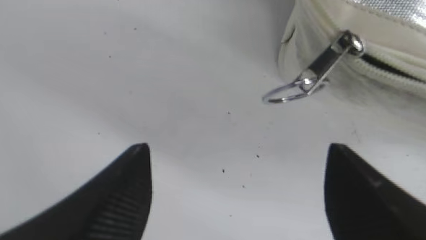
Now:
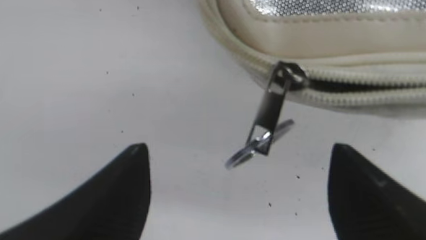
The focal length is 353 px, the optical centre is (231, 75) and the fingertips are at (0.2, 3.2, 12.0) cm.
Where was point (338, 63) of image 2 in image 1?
[387, 50]
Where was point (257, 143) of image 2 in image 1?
[304, 85]
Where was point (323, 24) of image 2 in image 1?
[384, 20]
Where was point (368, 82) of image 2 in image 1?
[406, 71]
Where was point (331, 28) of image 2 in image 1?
[388, 25]
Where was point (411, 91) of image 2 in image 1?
out of view
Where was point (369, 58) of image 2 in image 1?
[409, 58]
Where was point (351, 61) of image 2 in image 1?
[396, 54]
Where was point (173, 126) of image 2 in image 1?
[165, 69]
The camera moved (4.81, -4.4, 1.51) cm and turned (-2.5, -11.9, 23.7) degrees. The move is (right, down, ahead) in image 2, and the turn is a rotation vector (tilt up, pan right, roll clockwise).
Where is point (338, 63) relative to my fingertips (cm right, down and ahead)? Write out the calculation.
Match in image 1: (387, 50)
Lens distortion: small
With the camera's turn undone = (387, 50) rotated by (2.5, 11.9, -23.7) degrees = (454, -54)
Shift in y = -54 - 63 = -117 px
Pixels from centre = -54 - 75 = -129 px
Depth = (focal length · move down - pixels from centre · move ahead) / shift = (353 · (-4.4) - (-129) · 1.51) / (-117) = (-1553.2 - (-194.79)) / (-117) = -1358.41 / (-117) = 11.6 cm
Right of the camera = (x - centre x) · depth / focal length = (338 - 231) · 11.6 / 353 = 3.5 cm
Down from the camera = (y - centre y) · depth / focal length = (63 - 75) · 11.6 / 353 = -0.4 cm
Offset = (right, down, depth) - fingertips = (3.5, -0.4, 11.6) - (0.2, 3.2, 12.0) = (3.3, -3.6, -0.4) cm
Would the fingertips close on that exact spot? no
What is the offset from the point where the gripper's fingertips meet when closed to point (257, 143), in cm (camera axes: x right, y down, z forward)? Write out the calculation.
Match in image 1: (304, 85)
Lens distortion: small
With the camera's turn undone = (304, 85) rotated by (2.5, 11.9, -23.7) degrees = (378, 22)
Shift in x = 378 - 257 = 121 px
Pixels from centre = 378 - 231 = 147 px
Depth = (focal length · move right - pixels from centre · move ahead) / shift = (353 · 4.81 - 147 · 1.51) / 121 = (1697.93 - 221.97) / 121 = 1475.96 / 121 = 12.2 cm
Right of the camera = (x - centre x) · depth / focal length = (257 - 231) · 12.2 / 353 = 0.9 cm
Down from the camera = (y - centre y) · depth / focal length = (143 - 75) · 12.2 / 353 = 2.4 cm
Offset = (right, down, depth) - fingertips = (0.9, 2.4, 12.2) - (0.2, 3.2, 12.0) = (0.7, -0.8, 0.2) cm
Would the fingertips close on that exact spot? yes
